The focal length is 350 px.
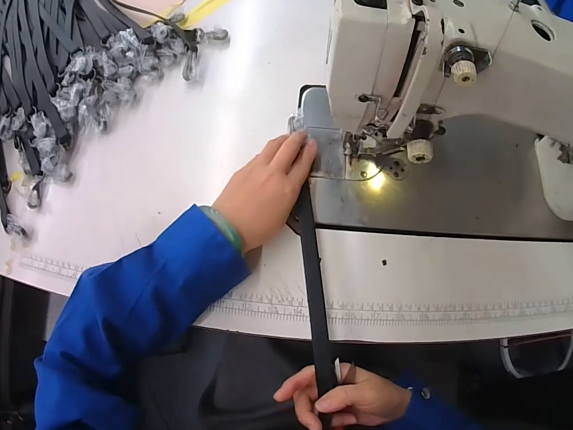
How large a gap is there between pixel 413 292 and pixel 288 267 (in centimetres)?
13.0

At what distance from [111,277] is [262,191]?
0.156m

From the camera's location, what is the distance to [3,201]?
0.357 m

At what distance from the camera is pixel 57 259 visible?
1.140 ft

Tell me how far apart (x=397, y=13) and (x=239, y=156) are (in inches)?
10.17

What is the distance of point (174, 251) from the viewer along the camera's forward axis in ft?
0.960

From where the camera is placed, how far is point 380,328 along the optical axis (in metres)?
0.325

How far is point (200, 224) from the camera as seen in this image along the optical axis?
1.001ft

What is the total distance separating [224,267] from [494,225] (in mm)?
302

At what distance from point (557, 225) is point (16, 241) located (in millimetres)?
695

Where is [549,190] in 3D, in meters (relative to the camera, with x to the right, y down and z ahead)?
(0.338, -0.026, 0.356)

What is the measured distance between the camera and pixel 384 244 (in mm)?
352

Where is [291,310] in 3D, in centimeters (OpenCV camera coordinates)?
(0.5, 9.4, 33.3)

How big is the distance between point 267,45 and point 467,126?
290 mm

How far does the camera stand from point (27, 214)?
0.373m

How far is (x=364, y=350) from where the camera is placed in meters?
0.452

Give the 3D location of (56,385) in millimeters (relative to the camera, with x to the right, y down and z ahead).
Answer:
(-186, 140, 211)

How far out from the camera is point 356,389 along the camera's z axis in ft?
0.909
